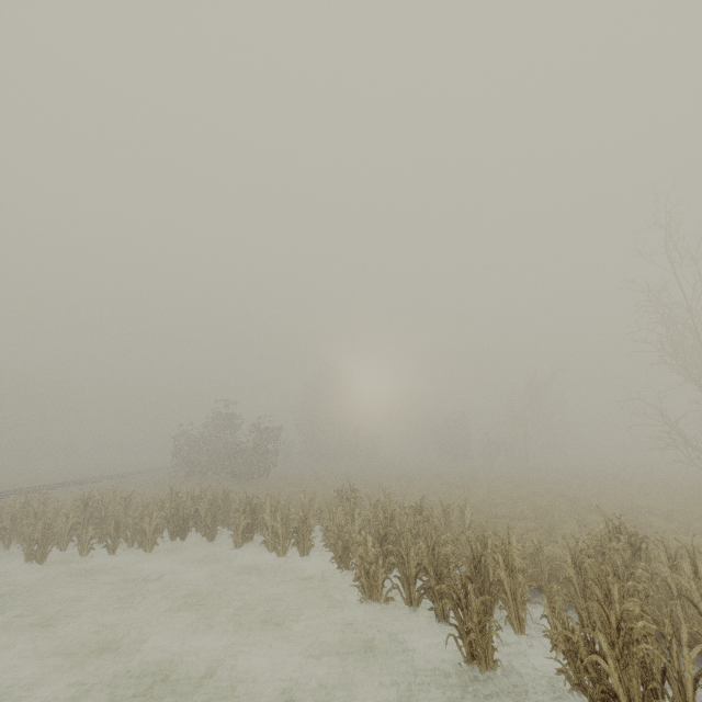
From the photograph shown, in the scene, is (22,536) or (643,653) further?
(22,536)

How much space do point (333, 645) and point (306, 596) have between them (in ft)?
7.90

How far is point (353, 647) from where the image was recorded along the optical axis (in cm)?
736

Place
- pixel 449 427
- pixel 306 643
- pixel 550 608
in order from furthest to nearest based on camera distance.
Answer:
1. pixel 449 427
2. pixel 306 643
3. pixel 550 608

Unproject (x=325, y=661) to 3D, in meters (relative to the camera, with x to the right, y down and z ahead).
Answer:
(-0.51, 6.19, 6.99)

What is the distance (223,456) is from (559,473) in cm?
2893

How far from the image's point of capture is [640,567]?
21.3 ft

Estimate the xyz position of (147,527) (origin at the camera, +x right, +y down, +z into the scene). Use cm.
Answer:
(-728, 630, 1256)

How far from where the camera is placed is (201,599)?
31.4ft

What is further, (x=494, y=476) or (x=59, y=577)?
(x=494, y=476)

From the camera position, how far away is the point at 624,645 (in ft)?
14.6

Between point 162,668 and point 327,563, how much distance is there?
5.83 m

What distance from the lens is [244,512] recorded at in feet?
44.6

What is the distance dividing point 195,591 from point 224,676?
4.00 m

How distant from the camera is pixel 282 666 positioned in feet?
22.6

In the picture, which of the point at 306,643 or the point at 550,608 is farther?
the point at 306,643

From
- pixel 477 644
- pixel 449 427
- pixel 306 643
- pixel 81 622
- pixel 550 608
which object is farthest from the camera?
pixel 449 427

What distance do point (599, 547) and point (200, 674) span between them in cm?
848

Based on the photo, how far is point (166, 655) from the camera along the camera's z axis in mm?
7266

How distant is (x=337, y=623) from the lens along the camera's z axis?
27.2ft

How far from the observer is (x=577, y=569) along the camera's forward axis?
6996 mm
